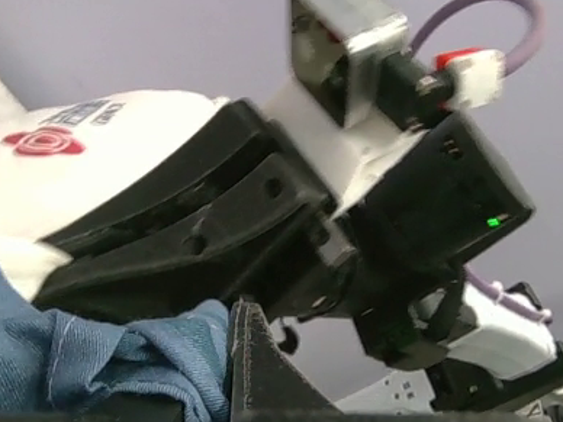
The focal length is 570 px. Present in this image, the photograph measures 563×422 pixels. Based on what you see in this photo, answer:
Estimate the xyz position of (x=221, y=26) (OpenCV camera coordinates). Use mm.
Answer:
(-83, -251, 788)

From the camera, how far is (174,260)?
0.19 m

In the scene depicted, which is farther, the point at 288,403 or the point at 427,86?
the point at 427,86

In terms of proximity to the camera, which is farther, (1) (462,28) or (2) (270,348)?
(1) (462,28)

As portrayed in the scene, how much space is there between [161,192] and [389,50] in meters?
0.09

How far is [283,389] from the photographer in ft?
0.28

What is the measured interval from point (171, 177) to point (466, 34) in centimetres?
61.2

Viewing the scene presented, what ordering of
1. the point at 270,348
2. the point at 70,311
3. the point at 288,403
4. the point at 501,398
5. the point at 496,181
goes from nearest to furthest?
the point at 288,403
the point at 270,348
the point at 70,311
the point at 496,181
the point at 501,398

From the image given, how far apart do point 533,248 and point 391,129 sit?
2.213ft

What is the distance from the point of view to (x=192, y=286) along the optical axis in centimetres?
20.3

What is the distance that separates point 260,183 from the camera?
20.0cm

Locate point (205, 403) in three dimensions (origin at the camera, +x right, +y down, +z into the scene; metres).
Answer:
(-0.011, 0.028, 0.080)

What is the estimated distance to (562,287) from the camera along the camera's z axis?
2.680 ft

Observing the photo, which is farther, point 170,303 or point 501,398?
point 501,398

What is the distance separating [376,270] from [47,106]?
748mm

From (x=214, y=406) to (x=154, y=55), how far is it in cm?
80.1

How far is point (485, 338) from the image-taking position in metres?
0.40

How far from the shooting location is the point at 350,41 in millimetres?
189

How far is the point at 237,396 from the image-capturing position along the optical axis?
8.3 centimetres

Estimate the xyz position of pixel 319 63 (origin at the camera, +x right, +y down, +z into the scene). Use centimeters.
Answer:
(1.4, -5.3, 20.9)

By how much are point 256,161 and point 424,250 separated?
0.10m

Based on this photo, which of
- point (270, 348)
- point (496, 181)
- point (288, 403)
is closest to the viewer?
point (288, 403)

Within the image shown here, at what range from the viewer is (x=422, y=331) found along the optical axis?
0.32 m
